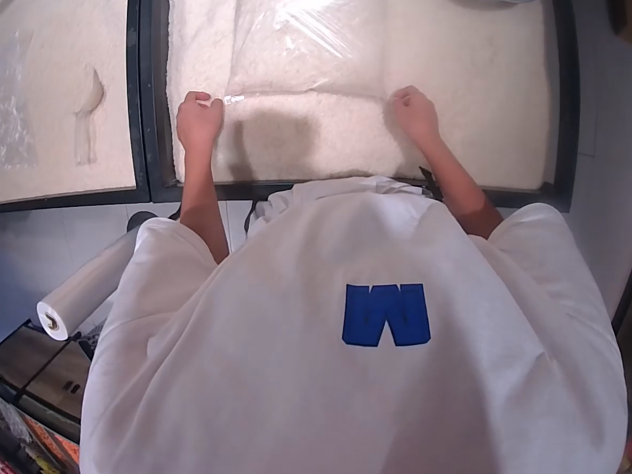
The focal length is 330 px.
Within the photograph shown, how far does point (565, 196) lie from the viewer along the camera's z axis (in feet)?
1.567

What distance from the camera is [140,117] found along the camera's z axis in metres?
0.506

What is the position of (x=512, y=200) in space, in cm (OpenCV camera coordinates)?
(40.2, -7.8, 58.5)

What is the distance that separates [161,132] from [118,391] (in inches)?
19.83

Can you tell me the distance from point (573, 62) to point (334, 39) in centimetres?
43.7

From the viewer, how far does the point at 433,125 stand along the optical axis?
1.515ft

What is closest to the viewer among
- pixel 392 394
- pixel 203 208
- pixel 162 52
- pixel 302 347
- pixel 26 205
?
pixel 392 394

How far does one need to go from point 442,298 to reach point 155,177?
524 millimetres

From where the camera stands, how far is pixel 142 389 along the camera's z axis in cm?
15.3

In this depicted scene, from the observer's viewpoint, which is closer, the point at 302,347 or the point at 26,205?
the point at 302,347

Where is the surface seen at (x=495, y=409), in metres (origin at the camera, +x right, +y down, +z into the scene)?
(0.098, 0.092, 0.139)

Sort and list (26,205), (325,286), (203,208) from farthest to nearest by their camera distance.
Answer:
(26,205) > (203,208) > (325,286)

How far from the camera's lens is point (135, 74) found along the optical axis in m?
0.475

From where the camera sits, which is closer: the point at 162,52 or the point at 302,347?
the point at 302,347

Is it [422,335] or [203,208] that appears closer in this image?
[422,335]

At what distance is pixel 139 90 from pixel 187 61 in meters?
0.101

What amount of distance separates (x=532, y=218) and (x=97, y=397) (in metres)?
0.402

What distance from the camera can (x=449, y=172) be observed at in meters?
0.414

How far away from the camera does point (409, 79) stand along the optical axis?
53.1 cm

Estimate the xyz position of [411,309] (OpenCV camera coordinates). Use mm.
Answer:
(60, 45, 195)

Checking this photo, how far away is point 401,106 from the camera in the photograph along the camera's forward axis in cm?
48.6

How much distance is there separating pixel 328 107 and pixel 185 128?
238 mm

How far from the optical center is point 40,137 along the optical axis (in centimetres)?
56.0
